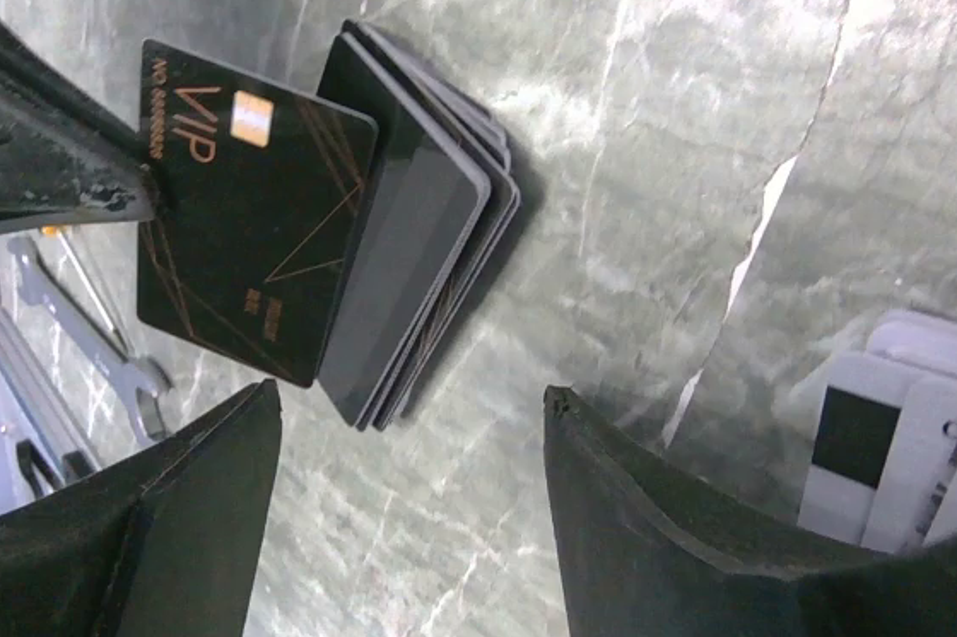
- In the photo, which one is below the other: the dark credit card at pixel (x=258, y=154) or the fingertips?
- The fingertips appear below the dark credit card at pixel (x=258, y=154) in the photo.
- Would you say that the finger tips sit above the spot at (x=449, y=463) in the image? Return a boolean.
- True.
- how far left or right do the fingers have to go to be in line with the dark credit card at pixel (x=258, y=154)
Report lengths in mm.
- My estimate is 34mm left.
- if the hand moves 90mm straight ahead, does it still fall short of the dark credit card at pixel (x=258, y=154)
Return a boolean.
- false
